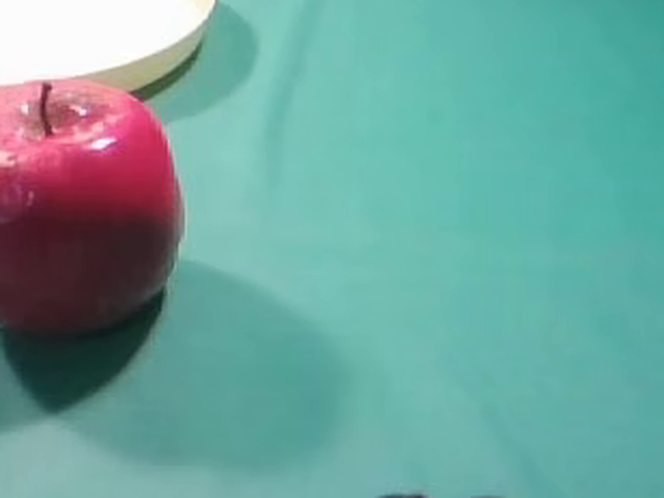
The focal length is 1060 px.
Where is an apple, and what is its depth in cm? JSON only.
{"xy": [52, 185], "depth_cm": 30.3}
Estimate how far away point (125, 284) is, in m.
0.326
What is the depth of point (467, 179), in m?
0.437
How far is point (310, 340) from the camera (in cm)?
35.2
